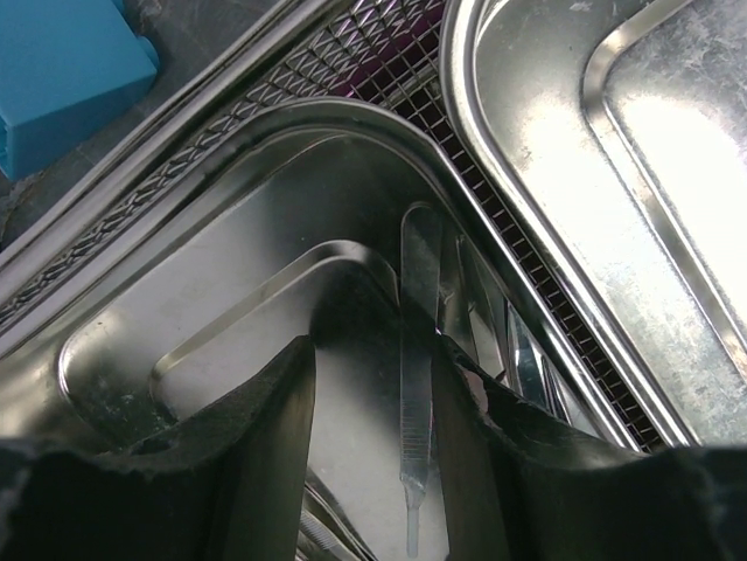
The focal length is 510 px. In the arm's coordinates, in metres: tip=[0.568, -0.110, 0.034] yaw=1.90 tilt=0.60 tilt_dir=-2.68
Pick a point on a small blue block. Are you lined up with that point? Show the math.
Small blue block: at (41, 63)
Spot straight below the gripper: (375, 330)
Offset right in the image ≈ -0.076 m
Offset up in the image ≈ 0.077 m
Image right, in the arm's axes = (cos(yaw), sin(yaw)) = (cos(1.90), sin(1.90)) = (-0.323, 0.946)
Image up, in the arm's axes = (-sin(yaw), cos(yaw)) = (-0.946, -0.323)
Move = offset right · image right + offset up · image up = -0.076 · (-0.323, 0.946) + 0.077 · (-0.946, -0.323) = (-0.048, -0.097) m
Target = tip + move = (0.568, -0.110) + (-0.048, -0.097) = (0.520, -0.207) m
Distance to move = √((-0.048)² + (-0.097)²) = 0.108 m
Lined up (within 0.02 m)? 0.108 ≥ 0.02, so no
